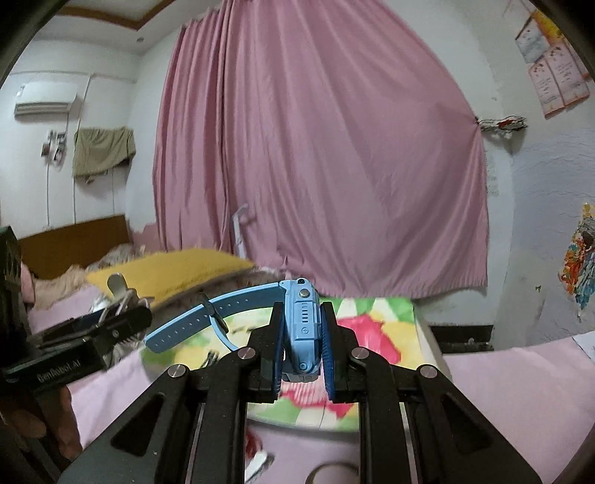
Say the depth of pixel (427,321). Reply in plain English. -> It's roughly 124.1 centimeters from the lens.
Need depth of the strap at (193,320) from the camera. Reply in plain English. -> Somewhere near 13.9 centimeters.
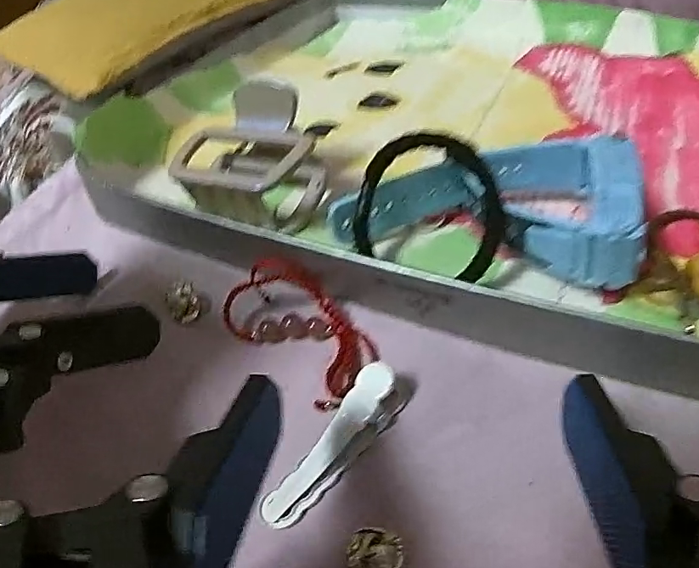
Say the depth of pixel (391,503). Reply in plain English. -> It's roughly 13.2 centimeters from the lens.
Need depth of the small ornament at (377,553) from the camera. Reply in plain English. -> Somewhere near 12.0 centimeters.
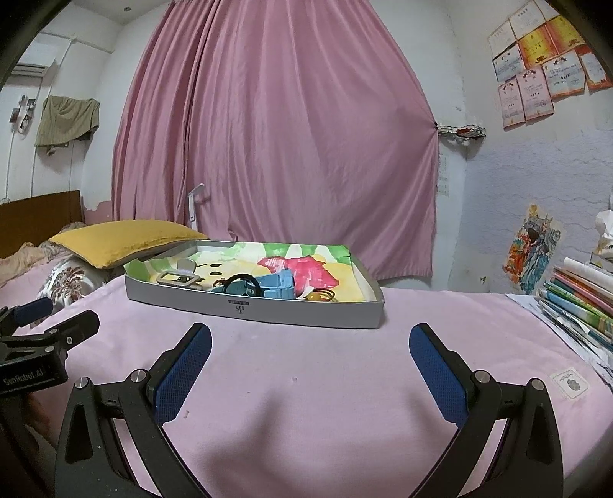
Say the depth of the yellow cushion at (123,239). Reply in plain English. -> It's roughly 53.7 centimeters from the lens.
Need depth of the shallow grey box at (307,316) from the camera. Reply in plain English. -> Somewhere near 25.3 centimeters.
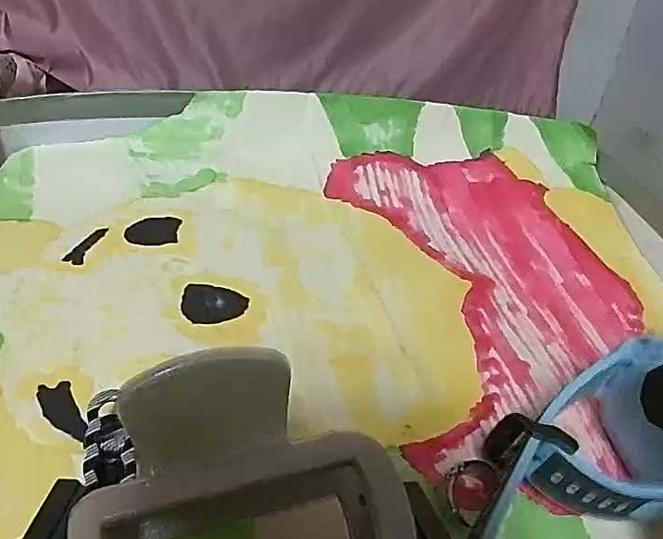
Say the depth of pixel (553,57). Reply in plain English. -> It's roughly 124.8 centimeters from the lens.
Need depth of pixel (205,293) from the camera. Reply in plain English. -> Somewhere near 19.1 centimeters.
